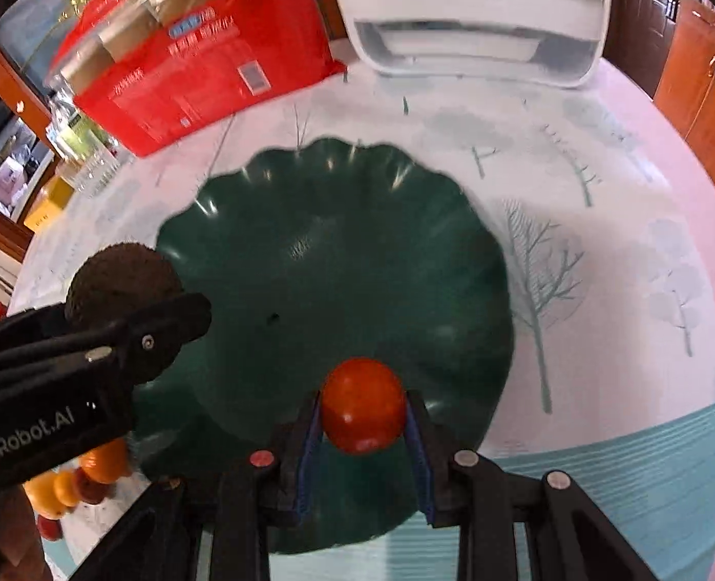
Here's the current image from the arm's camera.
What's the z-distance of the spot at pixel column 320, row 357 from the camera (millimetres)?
About 154 millimetres
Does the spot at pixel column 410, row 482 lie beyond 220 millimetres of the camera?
No
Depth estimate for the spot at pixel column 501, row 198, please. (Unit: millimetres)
About 179 millimetres
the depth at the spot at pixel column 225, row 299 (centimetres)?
About 18.2 centimetres
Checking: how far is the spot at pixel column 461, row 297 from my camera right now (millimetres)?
About 140 millimetres
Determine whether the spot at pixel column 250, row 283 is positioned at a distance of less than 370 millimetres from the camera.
Yes
